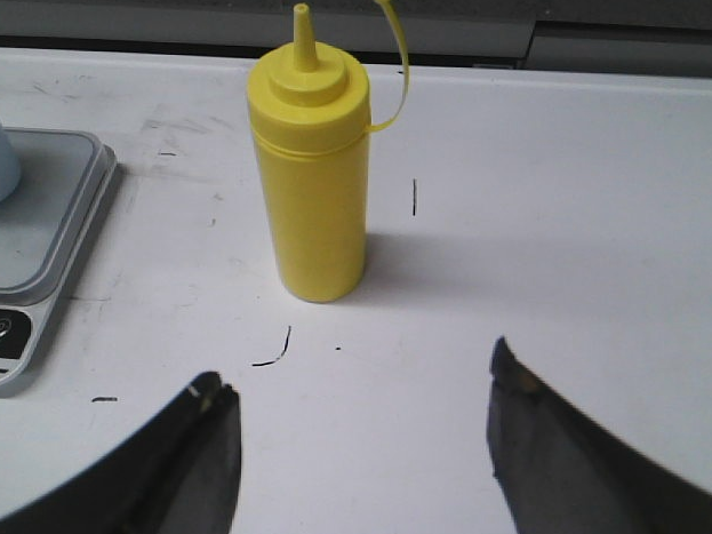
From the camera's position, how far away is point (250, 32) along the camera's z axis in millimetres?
524

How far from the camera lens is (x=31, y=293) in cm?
35.6

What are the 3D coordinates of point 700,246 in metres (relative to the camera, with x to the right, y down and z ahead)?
(0.253, -0.015, 0.420)

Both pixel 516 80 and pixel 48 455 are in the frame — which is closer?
pixel 48 455

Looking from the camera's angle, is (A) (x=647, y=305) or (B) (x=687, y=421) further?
(A) (x=647, y=305)

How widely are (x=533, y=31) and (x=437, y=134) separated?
13.5cm

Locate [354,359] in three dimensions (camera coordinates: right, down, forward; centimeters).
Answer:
(-0.1, 6.0, 36.6)

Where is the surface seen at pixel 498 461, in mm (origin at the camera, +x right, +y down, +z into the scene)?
(27, 37, 109)

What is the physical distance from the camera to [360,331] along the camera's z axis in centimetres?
37.8

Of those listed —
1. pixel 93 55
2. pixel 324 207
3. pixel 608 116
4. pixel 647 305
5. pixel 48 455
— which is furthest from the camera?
pixel 93 55

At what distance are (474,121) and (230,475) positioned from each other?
1.442ft

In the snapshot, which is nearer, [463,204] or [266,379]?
[266,379]

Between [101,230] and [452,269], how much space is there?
262 mm

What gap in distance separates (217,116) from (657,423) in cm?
40.7

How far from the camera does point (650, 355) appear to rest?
37.0cm

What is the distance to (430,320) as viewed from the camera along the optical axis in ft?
1.258

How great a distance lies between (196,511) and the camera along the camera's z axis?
0.297 ft

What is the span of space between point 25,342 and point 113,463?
0.316 metres

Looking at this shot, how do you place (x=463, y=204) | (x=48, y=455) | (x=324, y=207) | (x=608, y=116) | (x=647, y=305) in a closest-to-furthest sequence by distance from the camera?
(x=324, y=207)
(x=48, y=455)
(x=647, y=305)
(x=463, y=204)
(x=608, y=116)

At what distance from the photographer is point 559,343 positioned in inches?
14.74

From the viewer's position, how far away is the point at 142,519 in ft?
0.229

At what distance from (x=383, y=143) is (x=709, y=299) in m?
0.267

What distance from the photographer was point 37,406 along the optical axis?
34.5cm
